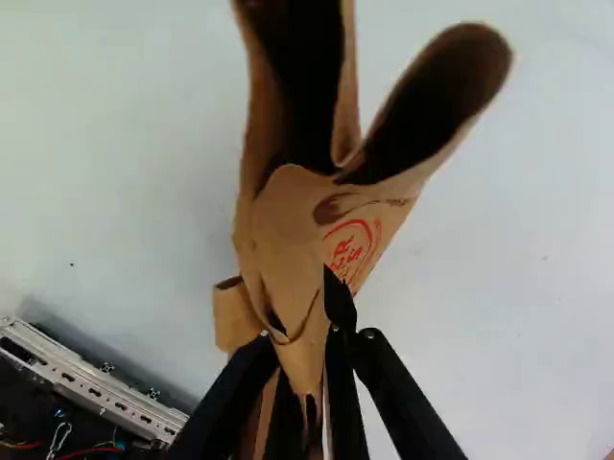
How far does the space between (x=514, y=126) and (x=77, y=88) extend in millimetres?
768

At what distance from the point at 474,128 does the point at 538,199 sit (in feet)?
0.728

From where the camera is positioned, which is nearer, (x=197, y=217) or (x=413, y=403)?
(x=413, y=403)

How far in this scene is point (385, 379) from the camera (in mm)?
105

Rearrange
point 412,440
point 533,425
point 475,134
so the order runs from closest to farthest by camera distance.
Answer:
point 412,440, point 475,134, point 533,425

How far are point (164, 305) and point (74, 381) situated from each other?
0.178 meters

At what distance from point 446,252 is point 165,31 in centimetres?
63.9

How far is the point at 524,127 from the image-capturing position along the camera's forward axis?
1.438 ft

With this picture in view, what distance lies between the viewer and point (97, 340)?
0.444 m

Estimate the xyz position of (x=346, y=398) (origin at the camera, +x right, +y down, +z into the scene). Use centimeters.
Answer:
(1.3, 6.6, 9.6)

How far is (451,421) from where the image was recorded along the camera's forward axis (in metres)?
0.635

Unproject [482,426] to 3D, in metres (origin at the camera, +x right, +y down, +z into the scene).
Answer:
(0.486, 0.548, 0.656)

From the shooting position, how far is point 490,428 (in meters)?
0.661

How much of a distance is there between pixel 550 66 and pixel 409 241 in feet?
1.367

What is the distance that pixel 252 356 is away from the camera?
0.373ft

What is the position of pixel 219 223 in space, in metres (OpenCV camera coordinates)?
(-0.182, -0.031, 0.432)

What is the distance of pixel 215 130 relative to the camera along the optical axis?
0.389 m

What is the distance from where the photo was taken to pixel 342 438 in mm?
81

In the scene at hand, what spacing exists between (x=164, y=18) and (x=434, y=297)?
71.1 cm

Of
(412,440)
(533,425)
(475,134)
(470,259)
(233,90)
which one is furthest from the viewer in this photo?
(533,425)

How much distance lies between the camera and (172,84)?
36.4 centimetres

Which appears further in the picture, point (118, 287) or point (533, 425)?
point (533, 425)

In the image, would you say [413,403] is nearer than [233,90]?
Yes
